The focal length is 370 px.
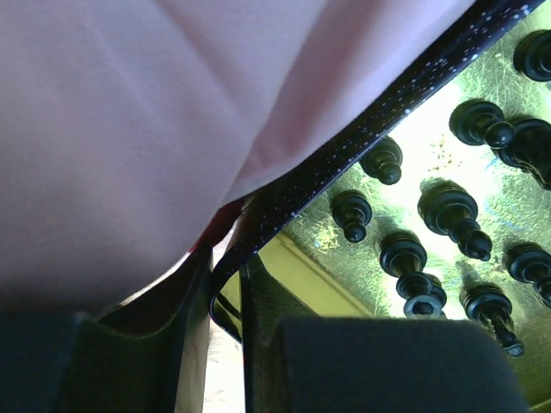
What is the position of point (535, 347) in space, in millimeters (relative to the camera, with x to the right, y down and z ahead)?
(118, 64, 179)

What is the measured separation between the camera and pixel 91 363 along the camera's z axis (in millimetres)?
36

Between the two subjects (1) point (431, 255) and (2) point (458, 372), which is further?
(1) point (431, 255)

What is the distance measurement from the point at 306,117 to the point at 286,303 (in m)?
0.063

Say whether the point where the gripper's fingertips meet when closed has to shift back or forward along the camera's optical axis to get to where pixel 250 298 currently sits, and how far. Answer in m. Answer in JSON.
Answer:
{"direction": "back", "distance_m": 0.057}

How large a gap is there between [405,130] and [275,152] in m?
0.051

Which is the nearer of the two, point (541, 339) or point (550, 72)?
point (550, 72)

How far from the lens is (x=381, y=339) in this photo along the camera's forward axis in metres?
0.034

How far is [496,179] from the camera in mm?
145

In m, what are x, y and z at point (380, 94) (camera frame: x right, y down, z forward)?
(0.033, -0.036, 0.120)

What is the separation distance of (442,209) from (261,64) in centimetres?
8.7

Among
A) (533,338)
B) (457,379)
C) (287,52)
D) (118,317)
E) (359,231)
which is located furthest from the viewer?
(533,338)

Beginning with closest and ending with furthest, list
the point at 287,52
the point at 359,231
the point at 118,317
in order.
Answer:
the point at 118,317 → the point at 287,52 → the point at 359,231

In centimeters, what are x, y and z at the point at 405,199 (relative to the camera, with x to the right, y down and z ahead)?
(5.1, -0.3, 15.2)

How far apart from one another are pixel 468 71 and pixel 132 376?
0.137m

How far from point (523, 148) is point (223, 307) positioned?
0.374 feet

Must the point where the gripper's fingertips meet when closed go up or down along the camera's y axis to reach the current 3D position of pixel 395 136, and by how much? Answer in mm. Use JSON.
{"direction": "up", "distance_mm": 45}

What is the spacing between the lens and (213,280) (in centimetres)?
12.7

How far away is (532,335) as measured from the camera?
17.6 cm

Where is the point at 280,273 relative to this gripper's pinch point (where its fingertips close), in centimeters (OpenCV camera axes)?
(2.1, 1.1, 1.6)

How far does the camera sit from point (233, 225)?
142 mm

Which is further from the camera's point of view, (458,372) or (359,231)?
(359,231)

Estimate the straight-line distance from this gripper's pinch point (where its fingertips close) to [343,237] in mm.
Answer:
51

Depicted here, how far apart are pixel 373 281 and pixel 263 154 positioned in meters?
0.085

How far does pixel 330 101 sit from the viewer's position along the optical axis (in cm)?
11.9

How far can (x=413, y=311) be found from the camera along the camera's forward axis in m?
0.156

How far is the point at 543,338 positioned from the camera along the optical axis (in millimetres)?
177
